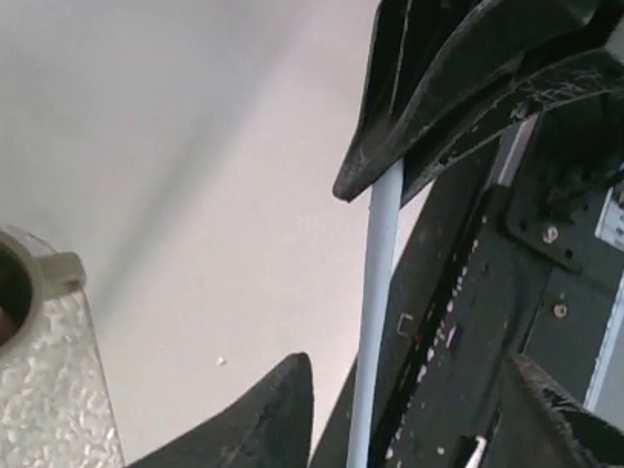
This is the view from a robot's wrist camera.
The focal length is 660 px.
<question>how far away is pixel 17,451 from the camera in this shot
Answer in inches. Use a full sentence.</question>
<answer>The camera sees pixel 17,451 at a depth of 13.4 in.</answer>
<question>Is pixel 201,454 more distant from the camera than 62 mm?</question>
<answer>yes</answer>
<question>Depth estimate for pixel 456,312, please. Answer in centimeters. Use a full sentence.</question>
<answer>Looking through the camera, pixel 456,312 is about 41.7 cm away.</answer>
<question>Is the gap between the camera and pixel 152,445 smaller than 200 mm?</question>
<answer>no</answer>
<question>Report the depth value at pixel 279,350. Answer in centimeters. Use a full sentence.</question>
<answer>The camera sees pixel 279,350 at a depth of 38.6 cm.</answer>
